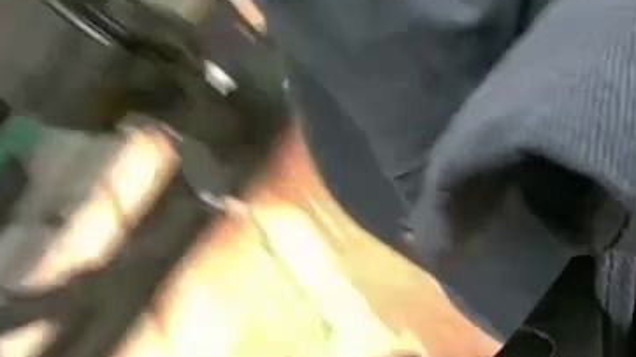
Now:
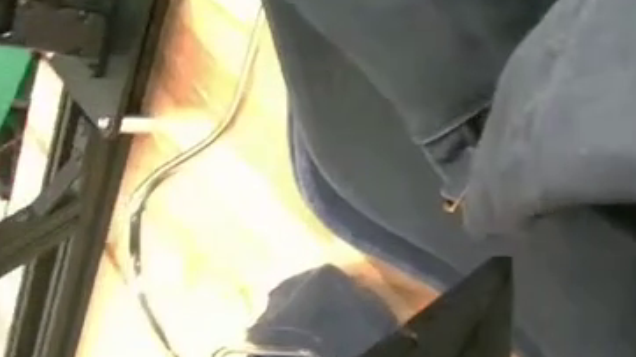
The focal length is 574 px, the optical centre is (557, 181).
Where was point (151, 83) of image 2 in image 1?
[256, 176]
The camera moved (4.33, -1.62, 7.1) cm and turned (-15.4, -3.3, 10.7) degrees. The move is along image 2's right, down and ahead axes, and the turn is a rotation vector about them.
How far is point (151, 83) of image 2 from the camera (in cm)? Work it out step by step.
Same point in image 1: (256, 176)
Lens distortion: small
Corrected for the turn = (256, 176) rotated by (15.4, 3.3, -10.7) degrees = (280, 75)
Shift in x = 280 − 151 = 129 px
Pixels from centre = 280 − 557 = -277 px
Depth = (focal length × move right − pixels from centre × move ahead) / shift = (574 × 4.33 − (-277) × 7.1) / 129 = (2485.42 − (-1966.7)) / 129 = 4452.12 / 129 = 34.5 cm
